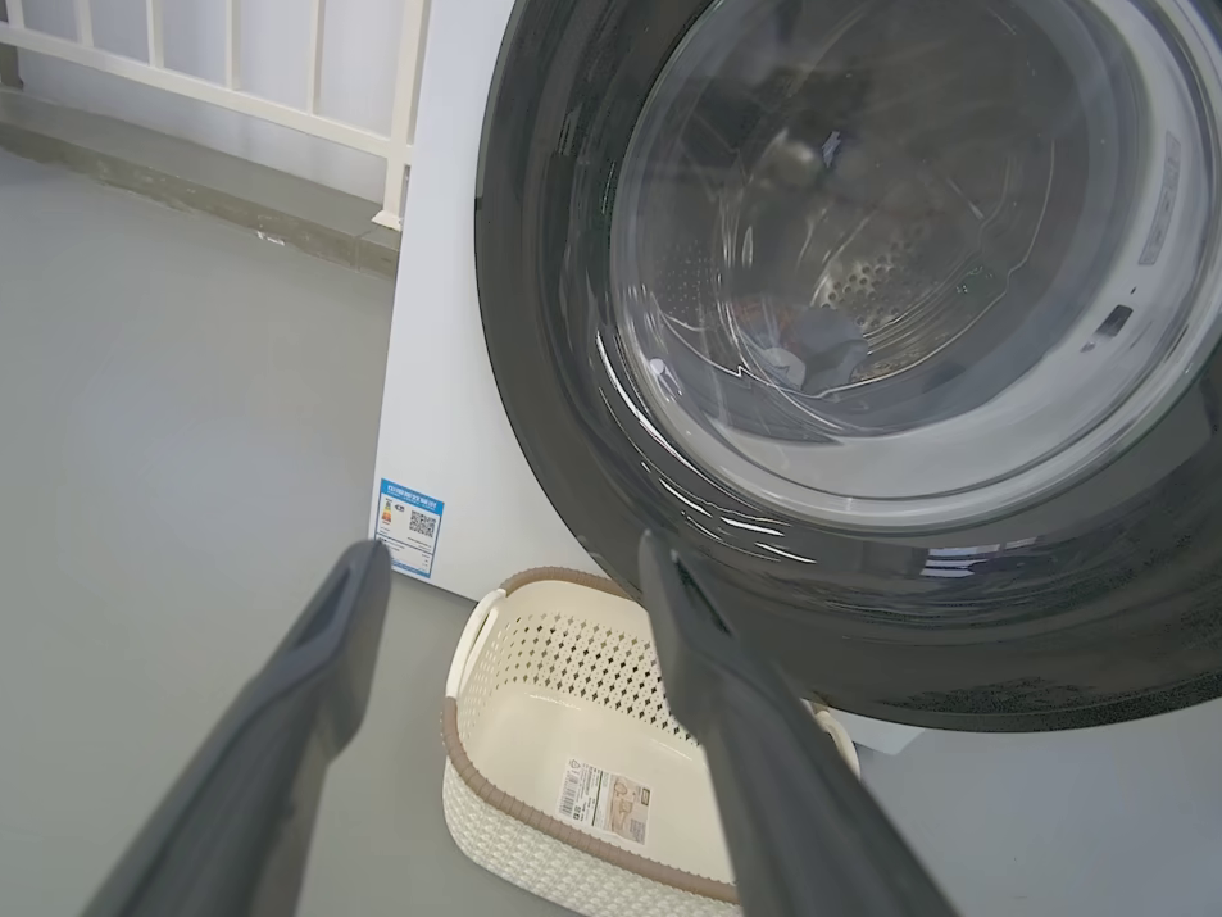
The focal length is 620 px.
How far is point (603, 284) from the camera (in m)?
0.44
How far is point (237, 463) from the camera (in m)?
0.76
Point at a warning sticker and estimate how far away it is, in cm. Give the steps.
Position in the image: (600, 799)
Edges: (561, 786), (648, 814)
Apparent span = √((648 - 561)² + (814 - 786)²) = 91 px
Actual span ≈ 7.6 cm
Distance = focal length · actual span / apparent span = 620 · 7.6 / 91 = 51.8 cm
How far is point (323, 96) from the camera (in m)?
1.19
